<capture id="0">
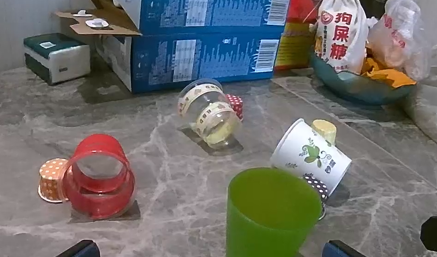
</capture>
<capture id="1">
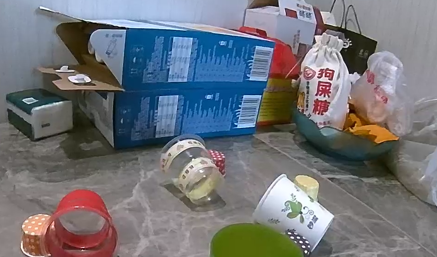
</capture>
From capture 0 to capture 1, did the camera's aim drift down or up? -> up
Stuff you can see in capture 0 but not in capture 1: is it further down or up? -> down
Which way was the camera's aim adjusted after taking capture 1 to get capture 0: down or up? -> down
